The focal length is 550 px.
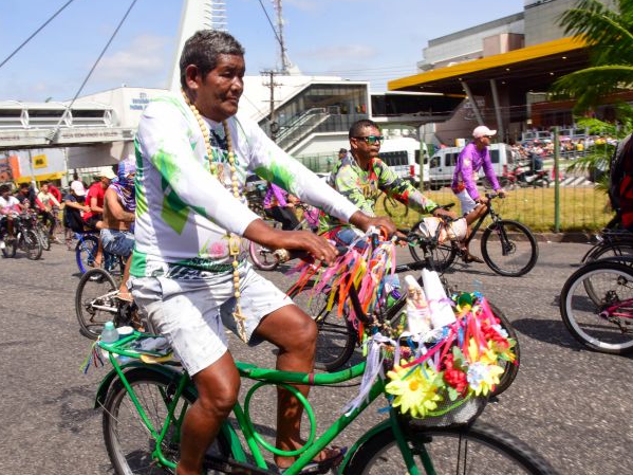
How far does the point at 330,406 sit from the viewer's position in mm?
3928

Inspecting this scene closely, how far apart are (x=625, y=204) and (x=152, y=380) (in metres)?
3.97

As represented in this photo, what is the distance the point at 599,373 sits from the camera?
4.29 metres

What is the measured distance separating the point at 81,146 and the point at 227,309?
5174 cm

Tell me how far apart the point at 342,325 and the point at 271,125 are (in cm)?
4459

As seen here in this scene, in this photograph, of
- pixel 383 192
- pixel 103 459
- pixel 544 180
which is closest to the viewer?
pixel 103 459

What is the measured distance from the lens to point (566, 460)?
316cm

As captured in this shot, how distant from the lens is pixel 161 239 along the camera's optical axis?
234cm

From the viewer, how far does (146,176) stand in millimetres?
2286

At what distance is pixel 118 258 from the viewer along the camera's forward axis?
259 inches

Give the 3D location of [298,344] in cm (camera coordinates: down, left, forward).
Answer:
(48, 8, 248)

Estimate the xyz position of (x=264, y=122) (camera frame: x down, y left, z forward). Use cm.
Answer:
(-1107, 501, 5262)

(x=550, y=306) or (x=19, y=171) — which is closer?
(x=550, y=306)

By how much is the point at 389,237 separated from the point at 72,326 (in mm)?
5232

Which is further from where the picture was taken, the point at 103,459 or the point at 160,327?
the point at 103,459

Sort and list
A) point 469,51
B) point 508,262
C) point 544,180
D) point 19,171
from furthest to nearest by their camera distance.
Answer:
point 469,51, point 19,171, point 544,180, point 508,262

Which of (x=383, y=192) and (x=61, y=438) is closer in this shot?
(x=61, y=438)

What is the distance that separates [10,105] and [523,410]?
51623 mm

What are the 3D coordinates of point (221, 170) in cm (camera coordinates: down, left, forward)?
(-29, 42, 240)

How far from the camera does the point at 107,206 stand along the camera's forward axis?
625cm

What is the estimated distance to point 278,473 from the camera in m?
2.46

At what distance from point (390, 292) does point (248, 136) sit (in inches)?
69.8

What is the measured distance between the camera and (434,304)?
1997 mm
